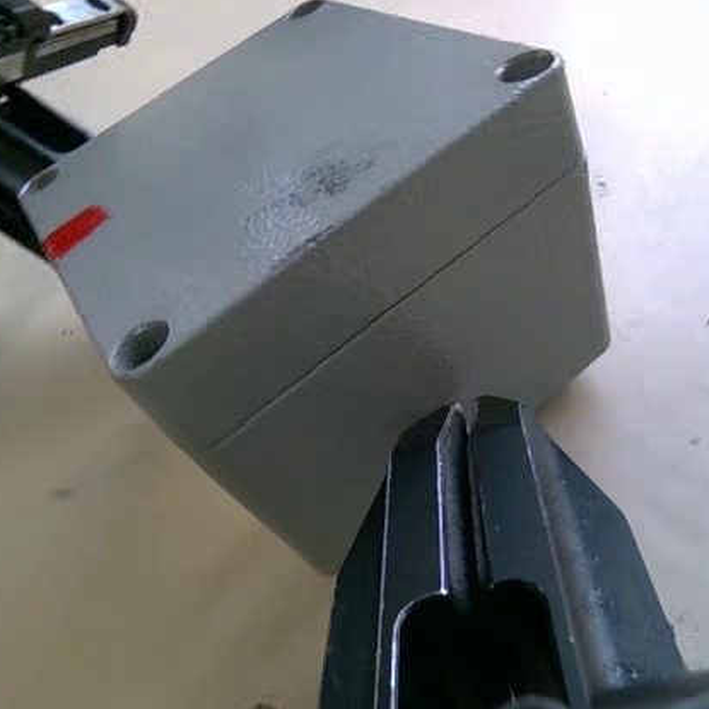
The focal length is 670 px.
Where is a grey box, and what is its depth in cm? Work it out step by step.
Position in the image: (344, 246)
Endpoints: (142, 407), (562, 75)
Size in the image = √((562 - 142)² + (407 - 75)²) = 535 px
Actual size ≈ 6.7 cm
Distance from the camera = focal length · actual size / size in the image = 670 · 6.7 / 535 = 8.4 cm
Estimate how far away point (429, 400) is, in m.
0.103
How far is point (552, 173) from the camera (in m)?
0.093
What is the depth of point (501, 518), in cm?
6.9
